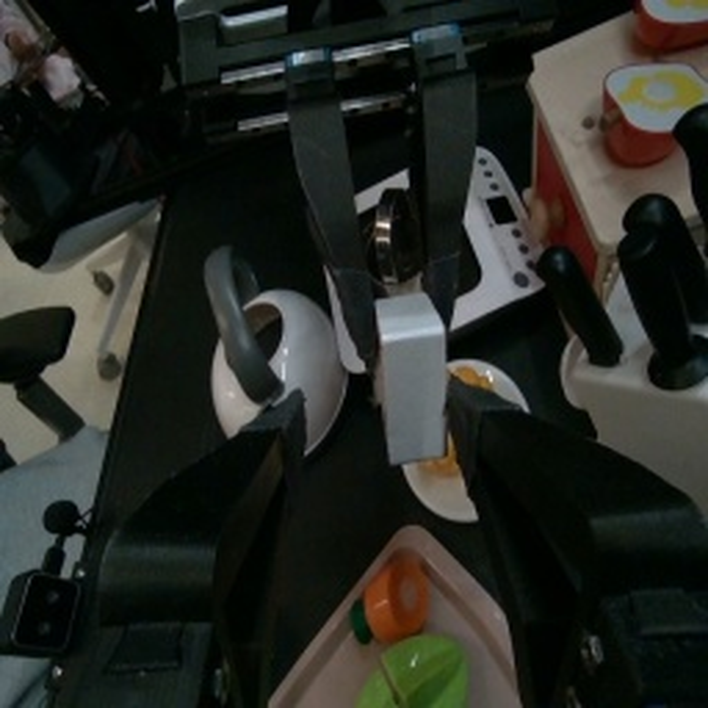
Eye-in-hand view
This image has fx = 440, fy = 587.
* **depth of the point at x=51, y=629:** 0.342 metres.
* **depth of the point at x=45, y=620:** 0.341 metres.
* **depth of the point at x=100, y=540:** 0.387 metres.
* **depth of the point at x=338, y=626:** 0.291 metres.
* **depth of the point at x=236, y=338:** 0.286 metres.
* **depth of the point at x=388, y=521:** 0.327 metres.
